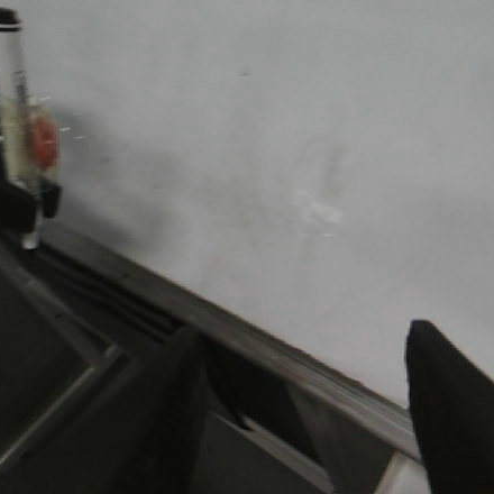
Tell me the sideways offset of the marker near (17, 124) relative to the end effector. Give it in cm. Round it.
14 centimeters left.
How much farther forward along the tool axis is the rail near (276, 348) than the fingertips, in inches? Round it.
About 7 inches.
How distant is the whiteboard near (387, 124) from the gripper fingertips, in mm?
About 189 millimeters.
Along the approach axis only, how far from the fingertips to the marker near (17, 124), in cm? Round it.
About 17 centimeters.
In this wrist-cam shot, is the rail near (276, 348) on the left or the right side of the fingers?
Left.
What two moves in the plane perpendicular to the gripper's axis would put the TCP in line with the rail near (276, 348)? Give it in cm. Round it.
1 centimeter left, 12 centimeters down.
